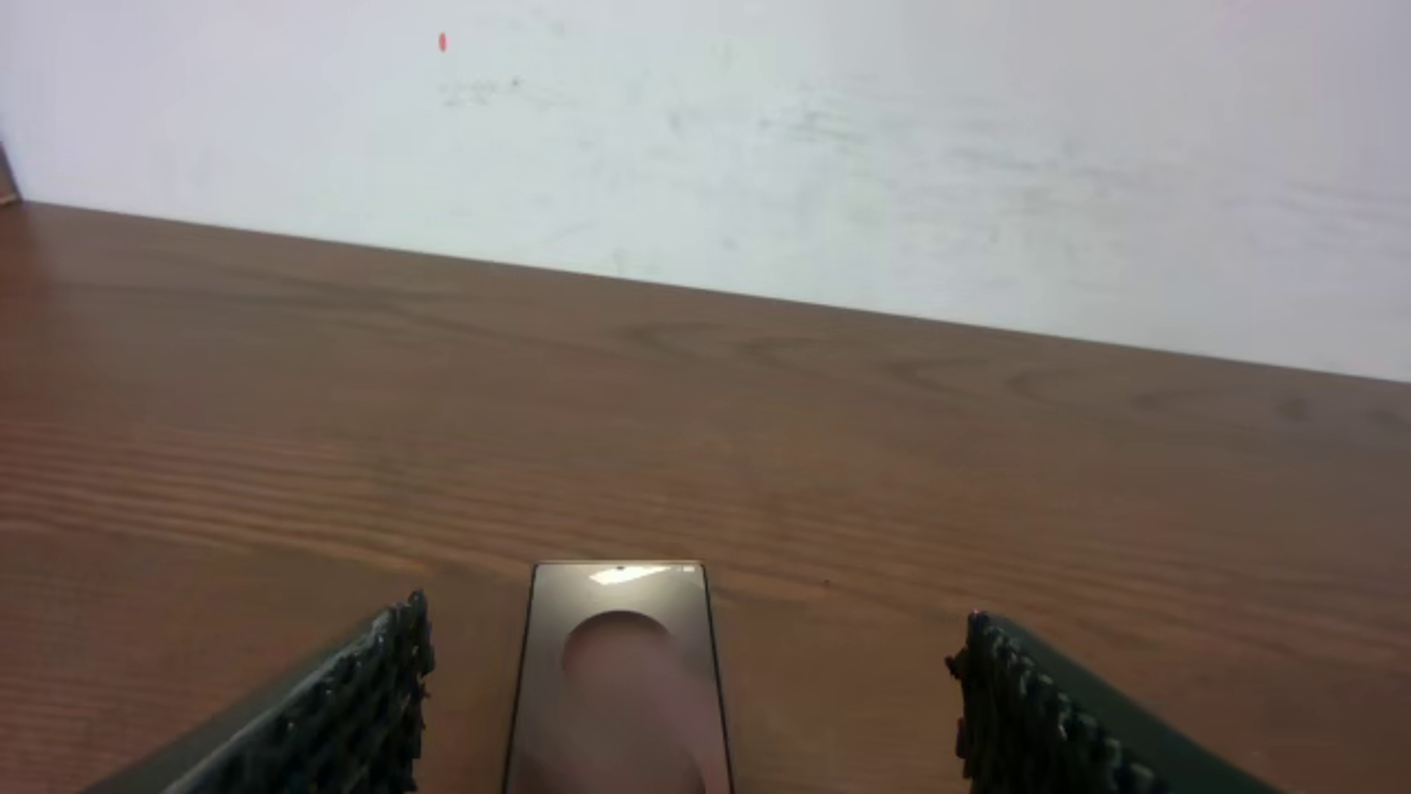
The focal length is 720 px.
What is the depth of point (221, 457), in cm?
35.6
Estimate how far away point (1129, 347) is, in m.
0.650
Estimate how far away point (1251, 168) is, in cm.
57.7
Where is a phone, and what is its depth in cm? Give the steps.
Pixel: (620, 704)
Edges: (519, 678), (717, 678)
Size in the image = 717 - 519 = 198 px
Actual size ≈ 7.8 cm
Depth = focal length × actual size / size in the image = 720 × 7.8 / 198 = 28.4 cm
